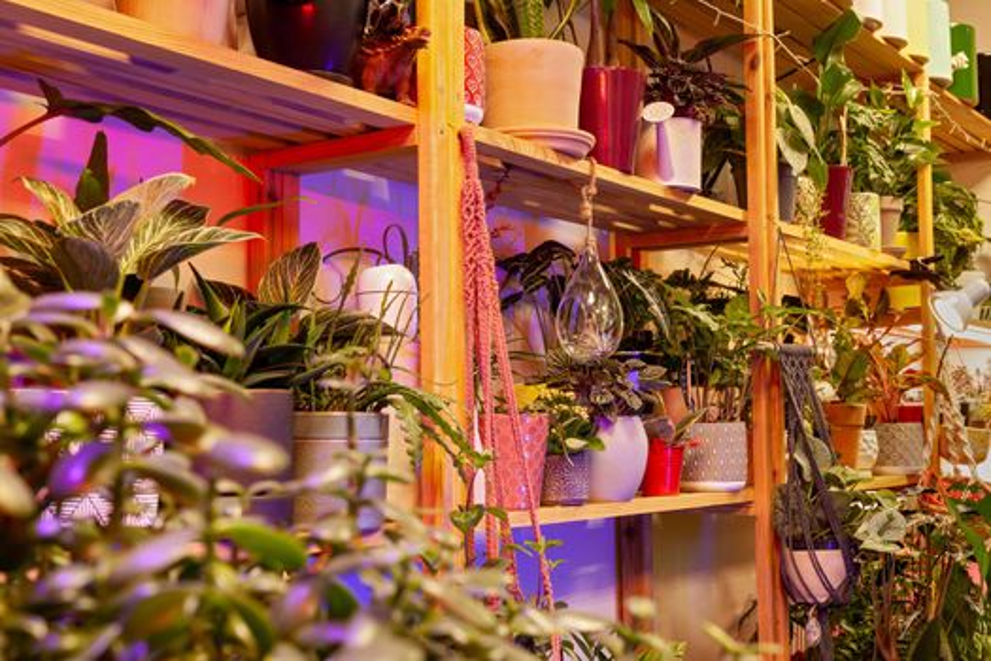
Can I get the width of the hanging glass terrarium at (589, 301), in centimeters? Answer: Approximately 10 cm.
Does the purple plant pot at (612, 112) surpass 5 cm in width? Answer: Yes.
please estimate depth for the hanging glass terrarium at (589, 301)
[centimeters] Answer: Approximately 336 cm.
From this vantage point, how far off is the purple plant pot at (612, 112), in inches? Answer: Approximately 137 in.
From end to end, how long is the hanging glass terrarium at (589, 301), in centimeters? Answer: Approximately 36 cm.
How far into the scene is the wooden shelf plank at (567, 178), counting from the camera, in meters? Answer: Approximately 3.43 m.
